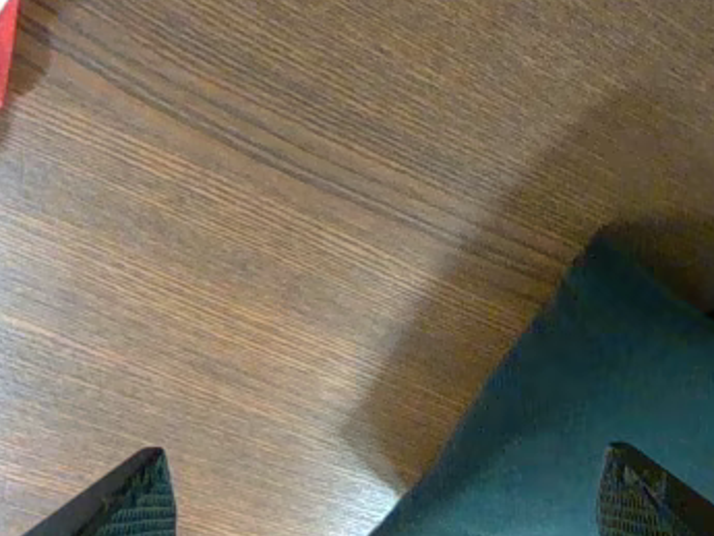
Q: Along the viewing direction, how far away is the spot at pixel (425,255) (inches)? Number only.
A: 11.1
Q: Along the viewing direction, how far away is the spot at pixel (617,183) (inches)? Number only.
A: 10.8
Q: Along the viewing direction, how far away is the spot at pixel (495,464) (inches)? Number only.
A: 11.0
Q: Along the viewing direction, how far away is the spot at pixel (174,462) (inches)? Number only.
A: 12.5
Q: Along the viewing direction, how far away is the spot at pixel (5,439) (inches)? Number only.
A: 12.2
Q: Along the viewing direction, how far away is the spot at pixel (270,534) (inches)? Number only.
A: 13.2
